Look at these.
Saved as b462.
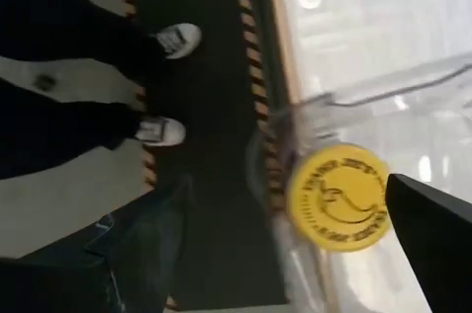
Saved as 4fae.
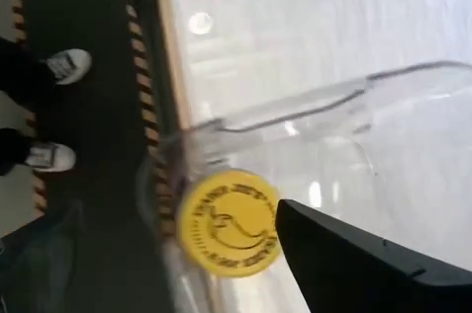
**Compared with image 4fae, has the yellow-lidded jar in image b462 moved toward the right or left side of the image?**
Right.

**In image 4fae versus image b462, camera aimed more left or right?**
Right.

